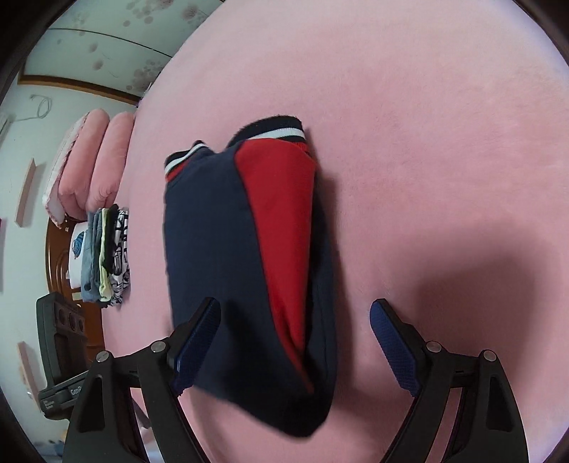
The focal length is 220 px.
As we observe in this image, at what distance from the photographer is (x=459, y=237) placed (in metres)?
0.10

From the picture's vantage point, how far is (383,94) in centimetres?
12.7

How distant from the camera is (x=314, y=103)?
0.541 ft

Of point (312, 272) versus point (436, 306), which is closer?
point (436, 306)

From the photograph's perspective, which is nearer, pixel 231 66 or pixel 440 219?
pixel 440 219

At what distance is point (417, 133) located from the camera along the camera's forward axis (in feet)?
0.37

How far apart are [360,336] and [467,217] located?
10.0cm

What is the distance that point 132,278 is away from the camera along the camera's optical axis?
0.42 m

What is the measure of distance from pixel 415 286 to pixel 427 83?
0.478 feet

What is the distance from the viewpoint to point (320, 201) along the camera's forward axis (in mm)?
155

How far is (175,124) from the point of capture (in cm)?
35.1

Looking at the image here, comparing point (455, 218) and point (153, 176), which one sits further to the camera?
point (153, 176)

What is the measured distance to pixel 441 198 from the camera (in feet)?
0.35

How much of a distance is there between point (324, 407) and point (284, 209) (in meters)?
0.14

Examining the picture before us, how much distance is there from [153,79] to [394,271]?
8.351 feet

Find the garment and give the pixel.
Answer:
(249, 249)

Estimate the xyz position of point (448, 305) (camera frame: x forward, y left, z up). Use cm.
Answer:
(9.8, -9.0, -3.6)

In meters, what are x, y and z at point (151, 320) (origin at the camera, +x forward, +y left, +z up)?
(0.342, 0.270, -0.150)
